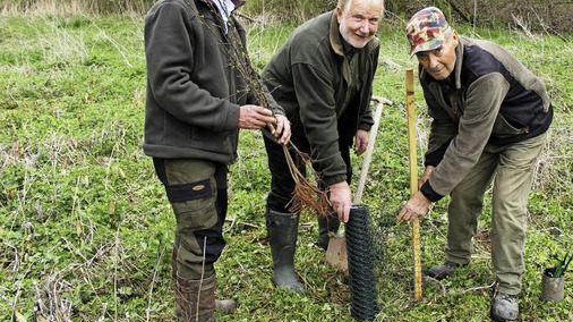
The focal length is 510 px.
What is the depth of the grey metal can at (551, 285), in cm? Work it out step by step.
Endpoints: (553, 267), (552, 302)
Real size: about 20.4 cm
Size in the image = sqrt((553 - 552)^2 + (302 - 267)^2) = 35 px
Depth = focal length * real size / size in the image = 510 * 20.4 / 35 = 297.3 cm
